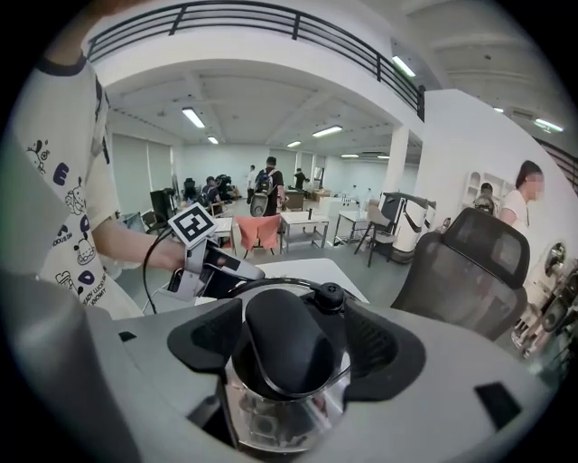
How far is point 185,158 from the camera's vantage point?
4.479 m

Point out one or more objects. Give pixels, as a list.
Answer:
- handle (284, 338)

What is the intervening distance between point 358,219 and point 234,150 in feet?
18.793

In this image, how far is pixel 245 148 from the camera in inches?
207.11

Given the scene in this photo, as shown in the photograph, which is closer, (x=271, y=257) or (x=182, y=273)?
(x=182, y=273)

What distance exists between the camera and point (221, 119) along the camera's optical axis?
9.754 feet

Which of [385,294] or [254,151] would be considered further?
[254,151]

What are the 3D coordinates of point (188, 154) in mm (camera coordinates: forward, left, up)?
(4464, 4412, 3328)

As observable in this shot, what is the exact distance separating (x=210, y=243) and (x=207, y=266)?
0.135 feet

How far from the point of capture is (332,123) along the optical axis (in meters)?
3.187

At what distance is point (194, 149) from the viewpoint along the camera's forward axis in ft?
14.812

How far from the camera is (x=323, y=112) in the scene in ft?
8.542

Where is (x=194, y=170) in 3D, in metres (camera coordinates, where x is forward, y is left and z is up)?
(4.804, 4.195, 2.674)

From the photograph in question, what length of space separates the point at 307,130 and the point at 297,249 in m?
4.149

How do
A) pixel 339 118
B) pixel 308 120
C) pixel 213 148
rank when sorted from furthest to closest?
1. pixel 213 148
2. pixel 308 120
3. pixel 339 118

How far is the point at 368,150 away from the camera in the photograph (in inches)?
200.71

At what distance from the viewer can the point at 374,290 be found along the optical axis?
1.476 metres

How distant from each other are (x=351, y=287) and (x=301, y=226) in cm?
155.3
